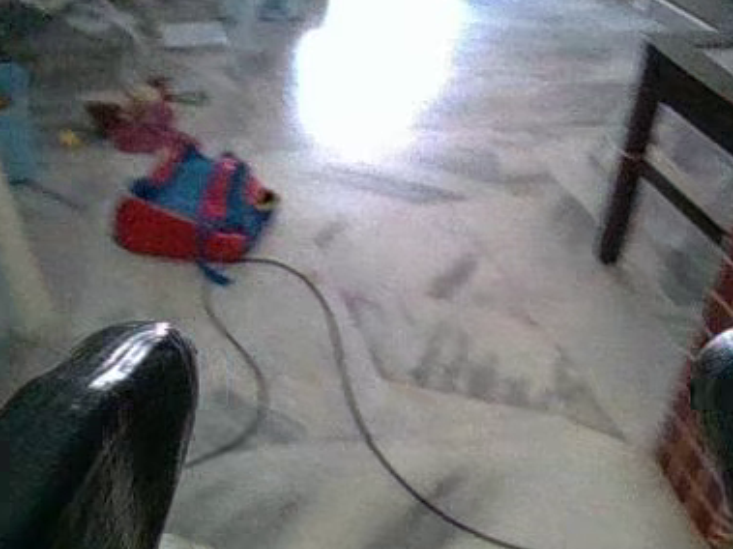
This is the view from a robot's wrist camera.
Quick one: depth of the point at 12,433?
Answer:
Approximately 6.9cm
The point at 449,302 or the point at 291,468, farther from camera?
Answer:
The point at 449,302
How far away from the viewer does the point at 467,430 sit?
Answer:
Approximately 109.7cm
